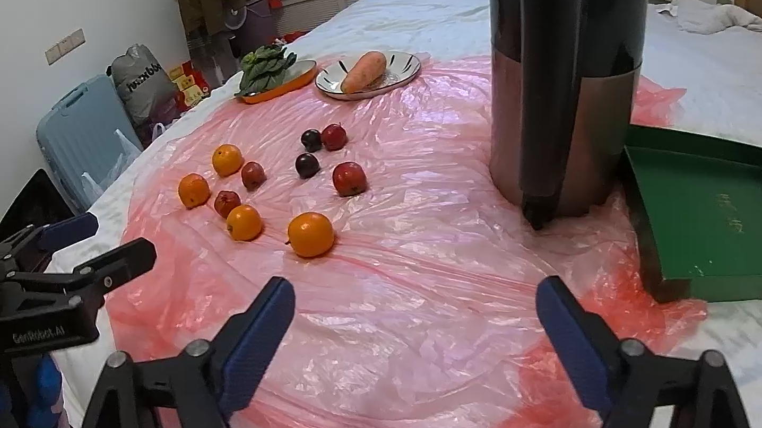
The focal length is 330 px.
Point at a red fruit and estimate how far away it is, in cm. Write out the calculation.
Pixel: (349, 178)
Edge pixels: (345, 162), (353, 195)
Size in the image = sqrt((353 - 345)**2 + (195 - 162)**2) = 34 px
True size ~ 3.4 cm
Distance from the camera = focal length * true size / size in the image = 330 * 3.4 / 34 = 33.0 cm
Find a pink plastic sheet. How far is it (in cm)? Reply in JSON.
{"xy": [417, 381], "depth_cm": 16.7}
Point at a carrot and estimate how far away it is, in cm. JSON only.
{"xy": [370, 66], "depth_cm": 53.7}
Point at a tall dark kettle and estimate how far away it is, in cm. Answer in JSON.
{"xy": [567, 8], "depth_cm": 12.5}
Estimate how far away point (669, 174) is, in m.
0.291
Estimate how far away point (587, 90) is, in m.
0.200
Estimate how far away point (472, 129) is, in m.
0.394
